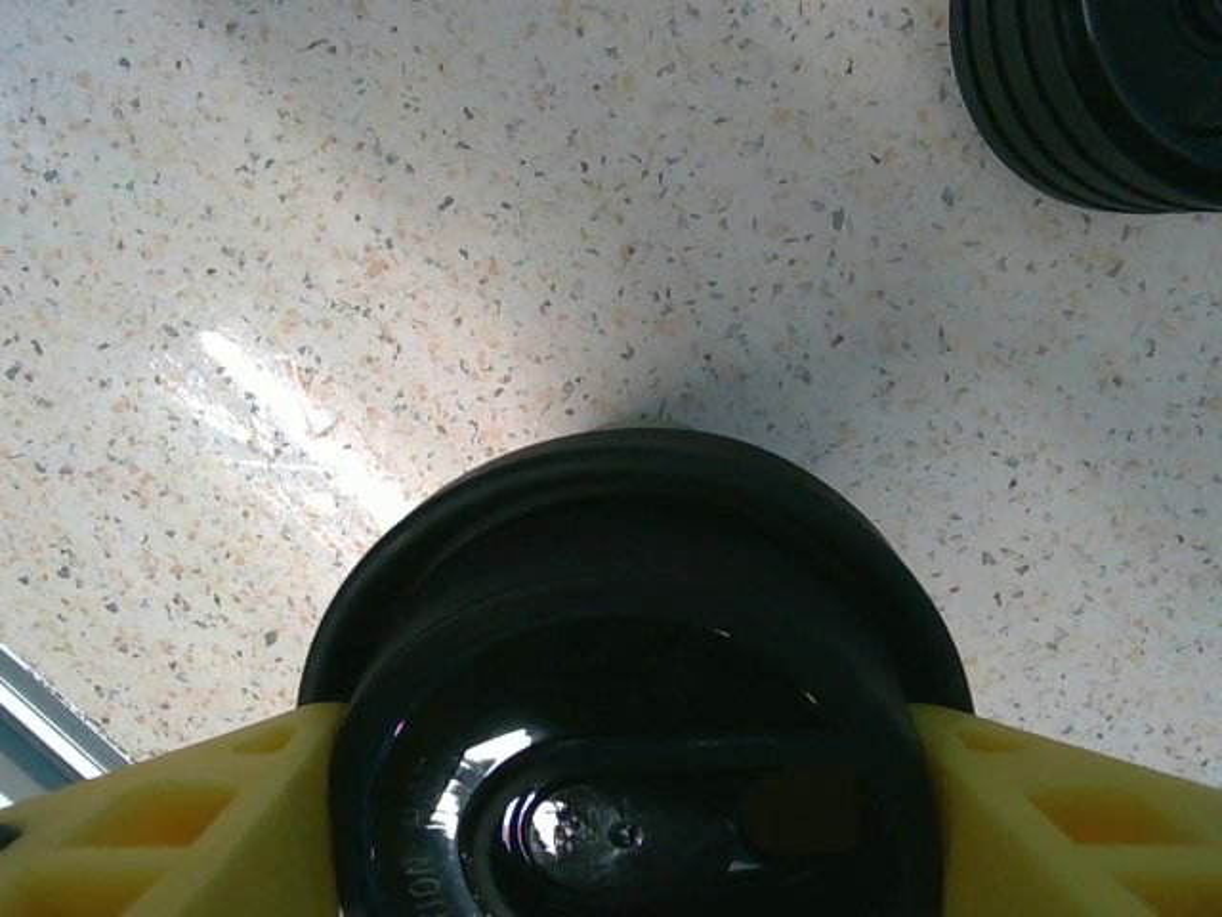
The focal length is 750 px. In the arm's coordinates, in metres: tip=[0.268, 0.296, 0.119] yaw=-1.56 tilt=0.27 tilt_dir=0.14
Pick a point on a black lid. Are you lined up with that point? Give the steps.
Black lid: at (631, 574)
Where the gripper would land: (624, 743)
Error right in the picture: about 0.001 m
Error up in the picture: about 0.028 m
Picture right, in the arm's axes = (cos(yaw), sin(yaw)) = (cos(-1.56), sin(-1.56)) = (0.011, -1.000)
Picture up, in the arm's axes = (-sin(yaw), cos(yaw)) = (1.000, 0.011)
Move = error right * picture right + error up * picture up = 0.001 * (0.011, -1.000) + 0.028 * (1.000, 0.011) = (0.028, -0.001) m
New position = tip + move = (0.268, 0.296) + (0.028, -0.001) = (0.296, 0.295) m
Distance to move = sqrt(0.028^2 + (-0.001)^2) = 0.028 m
Lined up (within 0.02 m)? 0.028 >= 0.02, so no
